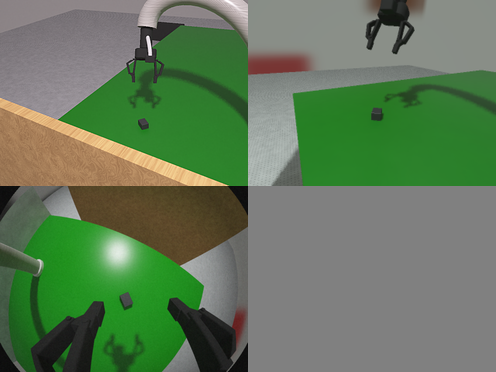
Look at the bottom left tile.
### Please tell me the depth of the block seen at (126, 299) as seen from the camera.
274 mm

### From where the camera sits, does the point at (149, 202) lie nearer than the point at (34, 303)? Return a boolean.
false

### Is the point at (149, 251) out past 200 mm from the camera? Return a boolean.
true

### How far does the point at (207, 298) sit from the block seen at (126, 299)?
1743 mm

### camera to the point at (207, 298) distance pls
1033 mm

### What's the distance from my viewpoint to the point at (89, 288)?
298 mm

